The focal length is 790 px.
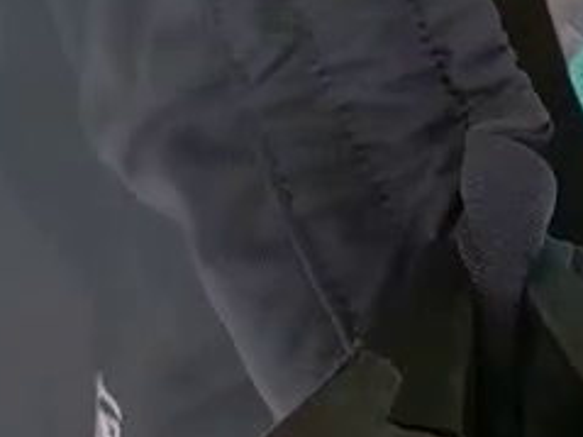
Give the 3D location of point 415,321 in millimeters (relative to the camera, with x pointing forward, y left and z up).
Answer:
(81, -13, -10)

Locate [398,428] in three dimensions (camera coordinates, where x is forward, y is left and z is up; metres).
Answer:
(0.061, -0.008, -0.016)

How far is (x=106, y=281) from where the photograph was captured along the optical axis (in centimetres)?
29.2

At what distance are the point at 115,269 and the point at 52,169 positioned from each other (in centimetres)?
4.1

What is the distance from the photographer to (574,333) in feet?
0.247

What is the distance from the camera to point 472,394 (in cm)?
6.6

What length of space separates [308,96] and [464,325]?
0.339 ft

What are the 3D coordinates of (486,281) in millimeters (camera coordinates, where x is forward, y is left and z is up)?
(91, -23, -7)

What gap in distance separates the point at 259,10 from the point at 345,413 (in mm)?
136

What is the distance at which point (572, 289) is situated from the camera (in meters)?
0.087

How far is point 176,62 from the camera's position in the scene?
0.213 metres

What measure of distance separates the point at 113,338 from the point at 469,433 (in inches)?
9.76

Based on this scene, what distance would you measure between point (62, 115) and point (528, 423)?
0.740ft

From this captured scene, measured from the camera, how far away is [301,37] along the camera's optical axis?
0.174 meters

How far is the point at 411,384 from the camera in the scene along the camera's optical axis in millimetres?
68

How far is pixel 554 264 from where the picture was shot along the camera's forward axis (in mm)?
96

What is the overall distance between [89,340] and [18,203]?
0.181ft

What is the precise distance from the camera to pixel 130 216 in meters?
0.277
